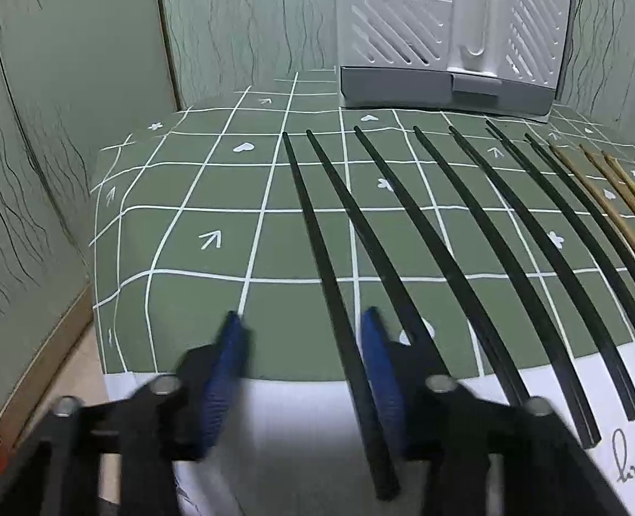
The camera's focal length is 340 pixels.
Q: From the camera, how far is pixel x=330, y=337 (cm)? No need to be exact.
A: 13
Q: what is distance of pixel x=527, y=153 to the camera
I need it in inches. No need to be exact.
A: 9
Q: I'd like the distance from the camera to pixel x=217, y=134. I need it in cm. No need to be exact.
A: 25
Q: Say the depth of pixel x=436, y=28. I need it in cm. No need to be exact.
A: 24
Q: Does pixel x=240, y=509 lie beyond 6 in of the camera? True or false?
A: false
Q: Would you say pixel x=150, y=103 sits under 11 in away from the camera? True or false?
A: false
